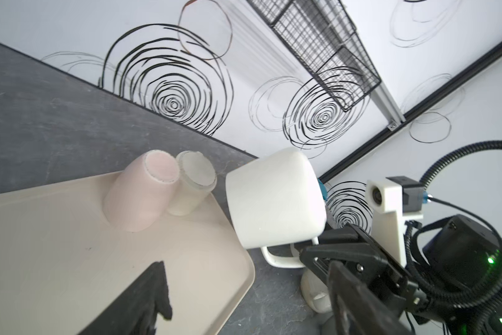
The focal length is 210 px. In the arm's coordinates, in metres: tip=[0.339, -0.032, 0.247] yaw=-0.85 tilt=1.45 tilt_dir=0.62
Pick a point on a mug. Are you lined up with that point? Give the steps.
Mug: at (276, 205)
Going straight down, the gripper lands: below the picture
Gap right in the picture ≈ 0.060 m
Gap up in the picture ≈ 0.087 m
Picture right, in the arm's axes = (cos(yaw), sin(yaw)) = (cos(-0.85), sin(-0.85)) = (0.660, -0.751)
Picture up, in the arm's axes = (-sin(yaw), cos(yaw)) = (0.751, 0.660)
Move = gap right × picture right + gap up × picture up = 0.060 × (0.660, -0.751) + 0.087 × (0.751, 0.660) = (0.105, 0.012) m
Target = tip + move = (0.339, -0.032) + (0.105, 0.012) = (0.444, -0.020) m
Length of the move = √(0.105² + 0.012²) = 0.106 m
Lined up (within 0.02 m)? 0.106 ≥ 0.02, so no
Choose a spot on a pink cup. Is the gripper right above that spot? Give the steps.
Pink cup: at (142, 192)
Going straight down, the gripper lands: below the picture
Gap right in the picture ≈ -0.037 m
Gap up in the picture ≈ 0.143 m
Picture right, in the arm's axes = (cos(yaw), sin(yaw)) = (cos(-0.85), sin(-0.85)) = (0.660, -0.751)
Picture up, in the arm's axes = (-sin(yaw), cos(yaw)) = (0.751, 0.660)
Move = gap right × picture right + gap up × picture up = -0.037 × (0.660, -0.751) + 0.143 × (0.751, 0.660) = (0.083, 0.122) m
Target = tip + move = (0.339, -0.032) + (0.083, 0.122) = (0.422, 0.090) m
Length of the move = √(0.083² + 0.122²) = 0.148 m
Lined up (within 0.02 m)? 0.148 ≥ 0.02, so no
